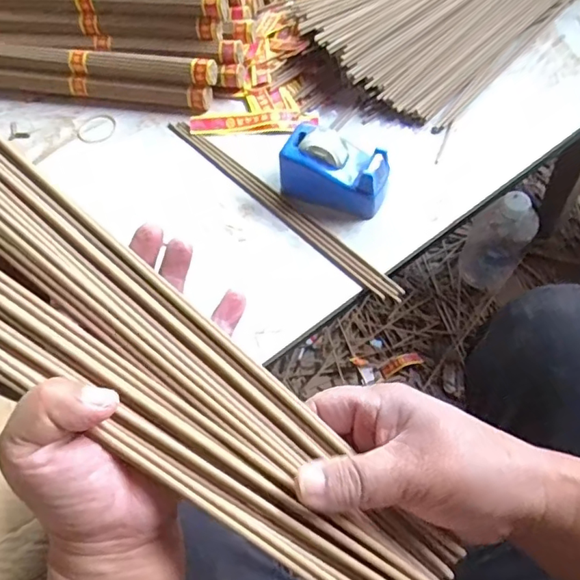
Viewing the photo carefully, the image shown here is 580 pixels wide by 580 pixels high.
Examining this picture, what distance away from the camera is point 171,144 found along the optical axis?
57.0 centimetres

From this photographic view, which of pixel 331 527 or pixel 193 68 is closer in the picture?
pixel 331 527

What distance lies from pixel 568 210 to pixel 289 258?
28.13 inches

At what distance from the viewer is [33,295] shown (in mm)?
247

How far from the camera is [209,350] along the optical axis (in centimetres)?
25.9

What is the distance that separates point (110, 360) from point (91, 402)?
0.116 ft

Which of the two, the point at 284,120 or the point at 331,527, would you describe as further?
the point at 284,120

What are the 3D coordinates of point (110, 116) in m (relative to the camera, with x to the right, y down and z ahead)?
(-0.205, -0.198, 0.602)

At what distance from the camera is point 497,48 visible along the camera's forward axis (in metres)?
0.605

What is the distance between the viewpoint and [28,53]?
0.609 metres

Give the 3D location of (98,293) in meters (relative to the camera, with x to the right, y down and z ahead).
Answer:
(-0.093, 0.001, 0.256)

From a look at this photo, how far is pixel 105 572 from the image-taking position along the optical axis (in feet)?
0.752

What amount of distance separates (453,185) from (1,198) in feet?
1.290

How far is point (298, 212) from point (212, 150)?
0.419 feet

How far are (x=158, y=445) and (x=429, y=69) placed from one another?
1.662 feet

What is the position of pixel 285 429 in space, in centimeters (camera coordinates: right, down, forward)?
(-0.2, 6.7, 25.4)

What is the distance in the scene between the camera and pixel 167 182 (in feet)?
1.773

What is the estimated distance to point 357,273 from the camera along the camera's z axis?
0.467m

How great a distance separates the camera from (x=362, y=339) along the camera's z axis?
0.903m

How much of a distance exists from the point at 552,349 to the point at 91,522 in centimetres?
35.4

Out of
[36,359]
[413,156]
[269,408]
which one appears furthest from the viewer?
[413,156]

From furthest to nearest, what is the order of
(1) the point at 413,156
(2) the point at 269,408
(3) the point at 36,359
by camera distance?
(1) the point at 413,156 → (2) the point at 269,408 → (3) the point at 36,359

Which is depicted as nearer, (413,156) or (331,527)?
(331,527)
